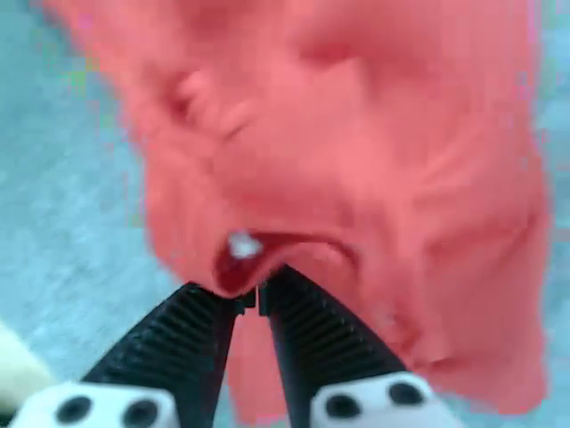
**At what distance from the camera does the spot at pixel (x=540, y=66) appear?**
Roughly 0.119 metres.

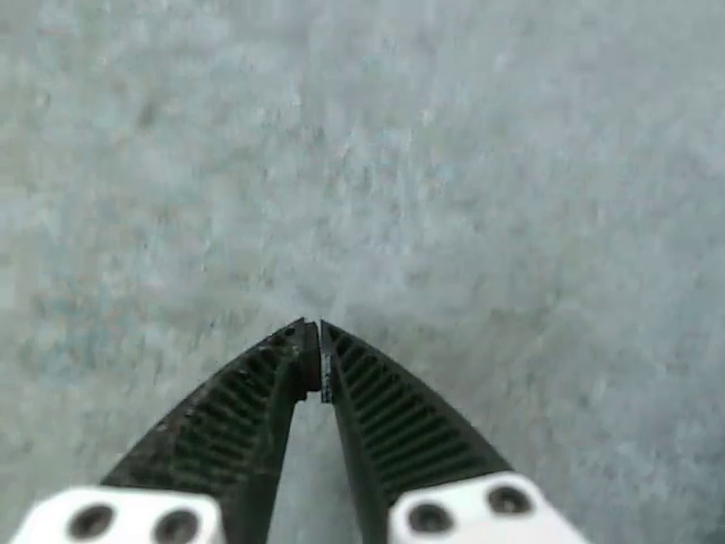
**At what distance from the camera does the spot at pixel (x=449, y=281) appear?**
Roughly 0.176 metres.

